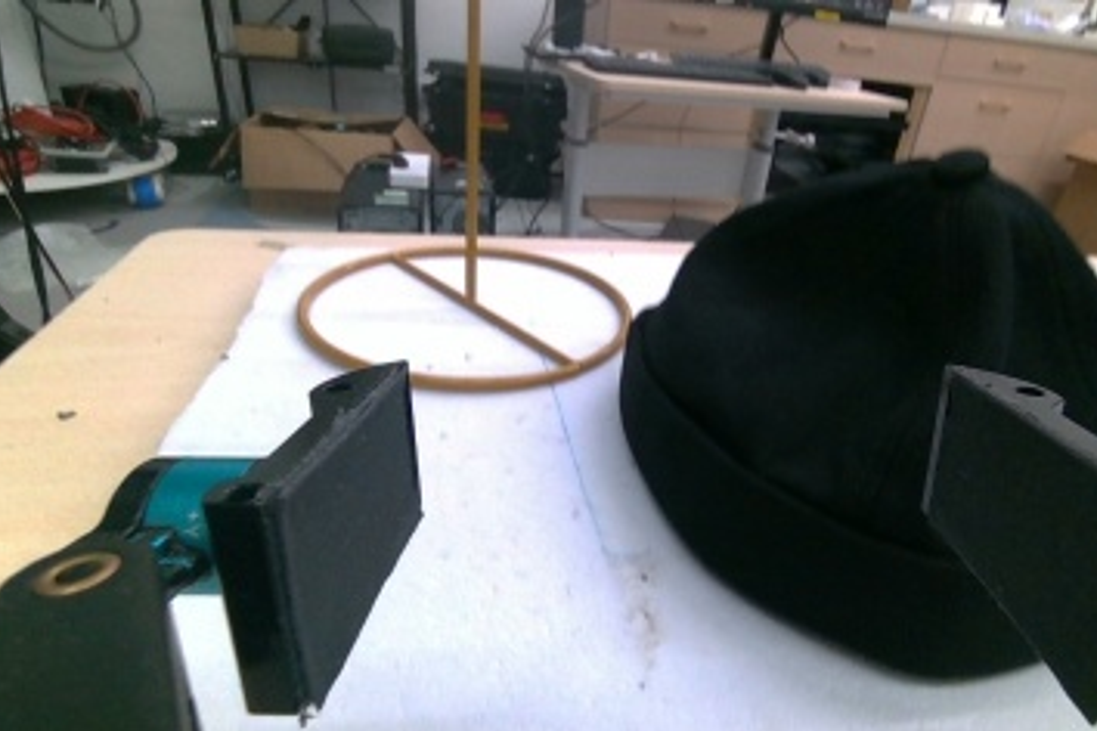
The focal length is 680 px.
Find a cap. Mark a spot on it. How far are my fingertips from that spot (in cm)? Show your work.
Where the fingertips would meet: pixel (664, 416), depth ~ 11.4 cm
Cap: pixel (897, 271), depth ~ 20.3 cm
Forward = object depth - fingertip depth = 20.3 - 11.4 = 8.9 cm
Right of the fingertips ~ 7.8 cm
Down from the fingertips ~ -3.8 cm
Distance = sqrt(forward**2 + right**2 + down**2) = sqrt(8.9**2 + 7.8**2 + (-3.8)**2) = 12.4 cm
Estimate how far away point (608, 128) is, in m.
2.506
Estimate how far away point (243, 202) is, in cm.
246.5
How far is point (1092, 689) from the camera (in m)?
0.071
